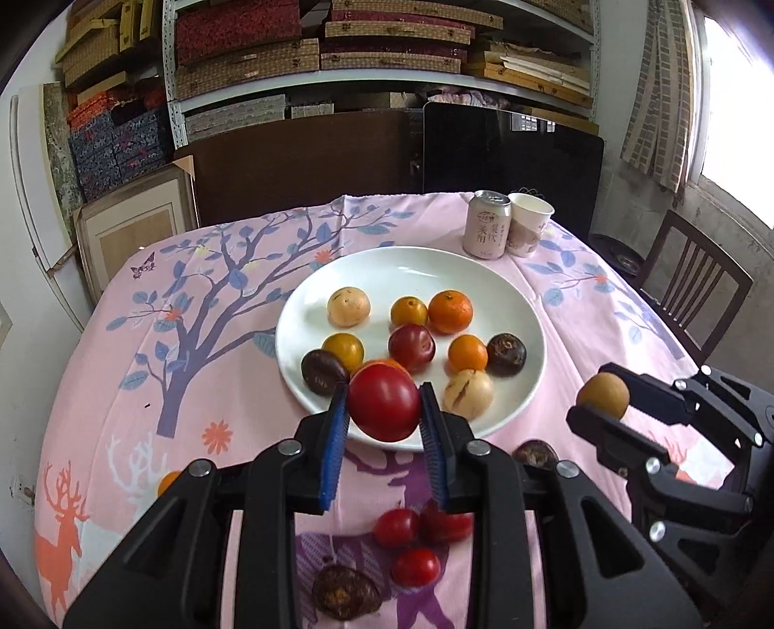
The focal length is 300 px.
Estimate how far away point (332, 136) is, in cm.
91.3
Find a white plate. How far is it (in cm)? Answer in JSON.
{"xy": [416, 271], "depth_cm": 36.5}
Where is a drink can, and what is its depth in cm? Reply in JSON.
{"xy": [486, 224], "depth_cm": 37.7}
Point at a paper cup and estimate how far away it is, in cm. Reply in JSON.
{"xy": [528, 224], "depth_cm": 37.7}
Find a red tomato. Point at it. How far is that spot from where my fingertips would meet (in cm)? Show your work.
Where the fingertips would meet: at (382, 396), depth ≈ 13.1 cm
Red tomato: at (385, 408), depth ≈ 10.4 cm
Forward = object depth - fingertip depth = 10.4 - 13.1 = -2.7 cm
Right of the fingertips ≈ 0.1 cm
Down from the fingertips ≈ -0.3 cm
Total distance = sqrt(forward^2 + right^2 + down^2) = sqrt((-2.7)^2 + 0.1^2 + (-0.3)^2) = 2.7 cm
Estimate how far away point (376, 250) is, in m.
0.363
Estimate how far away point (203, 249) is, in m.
0.433
